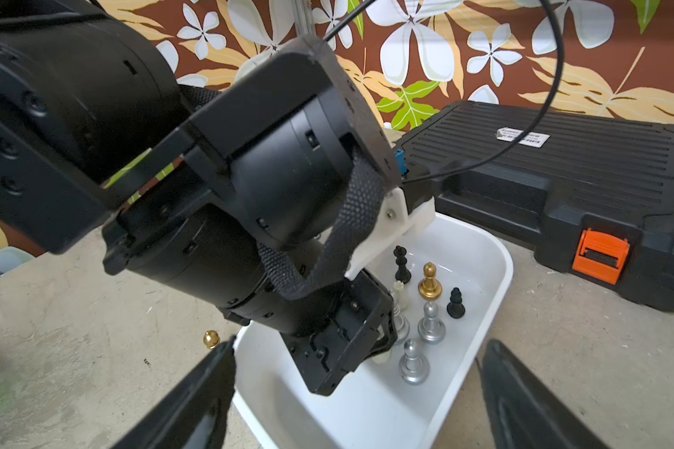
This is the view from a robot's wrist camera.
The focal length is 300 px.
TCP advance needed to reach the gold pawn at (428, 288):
181 mm
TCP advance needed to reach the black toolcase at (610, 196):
207 mm
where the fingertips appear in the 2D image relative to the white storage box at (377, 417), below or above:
above
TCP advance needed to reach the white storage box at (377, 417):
78 mm
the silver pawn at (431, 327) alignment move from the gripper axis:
70 mm right, 152 mm down
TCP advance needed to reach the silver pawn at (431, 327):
138 mm
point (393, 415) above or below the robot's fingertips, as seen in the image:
below
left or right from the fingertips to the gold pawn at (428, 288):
right
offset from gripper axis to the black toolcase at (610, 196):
254 mm right, 57 mm down
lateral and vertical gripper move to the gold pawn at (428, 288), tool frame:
75 mm right, 148 mm down
